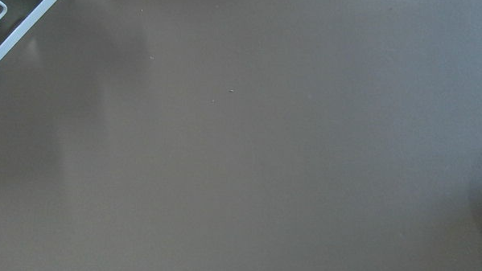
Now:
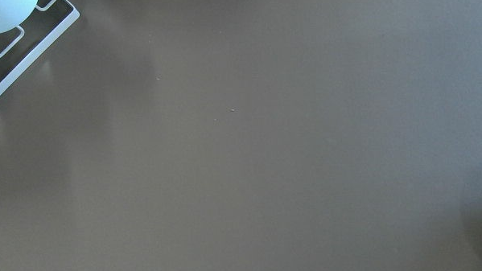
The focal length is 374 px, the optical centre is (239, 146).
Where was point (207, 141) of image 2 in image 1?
[204, 123]
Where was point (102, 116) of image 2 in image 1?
[94, 98]
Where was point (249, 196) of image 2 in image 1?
[250, 180]
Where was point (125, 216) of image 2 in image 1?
[121, 203]
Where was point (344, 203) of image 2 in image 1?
[348, 186]
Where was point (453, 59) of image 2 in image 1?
[464, 34]
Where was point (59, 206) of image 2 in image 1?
[52, 193]
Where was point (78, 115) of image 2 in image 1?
[68, 97]
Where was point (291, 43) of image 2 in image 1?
[293, 18]
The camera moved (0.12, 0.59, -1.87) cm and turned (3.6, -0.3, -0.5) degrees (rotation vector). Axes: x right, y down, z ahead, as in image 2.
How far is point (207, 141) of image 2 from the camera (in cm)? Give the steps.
Same point in image 1: (204, 123)
Lens distortion: small
With the camera's turn undone = (204, 123) rotated by (-3.6, 0.3, 0.5) degrees = (206, 146)
Disparity in y = 146 - 141 = 5 px, too small to triangulate
Estimated depth ≈ 41.1 cm
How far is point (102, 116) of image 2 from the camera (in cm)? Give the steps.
Same point in image 1: (94, 98)
Lens distortion: small
With the camera's turn undone = (94, 98) rotated by (-3.6, 0.3, 0.5) degrees = (97, 121)
Disparity in x = 97 - 102 = -5 px, too small to triangulate
Estimated depth ≈ 41.0 cm
